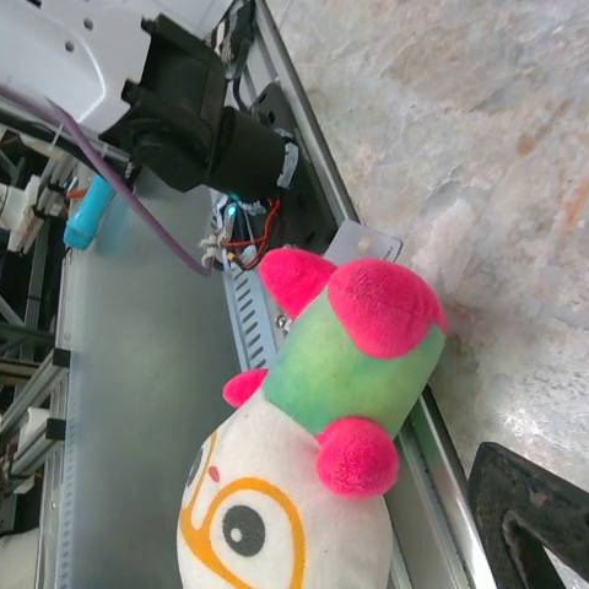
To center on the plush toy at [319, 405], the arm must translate right.
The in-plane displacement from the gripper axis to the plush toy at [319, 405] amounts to 3.9 centimeters to the right and 6.6 centimeters down.
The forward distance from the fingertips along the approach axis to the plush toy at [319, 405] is 10.2 centimeters.
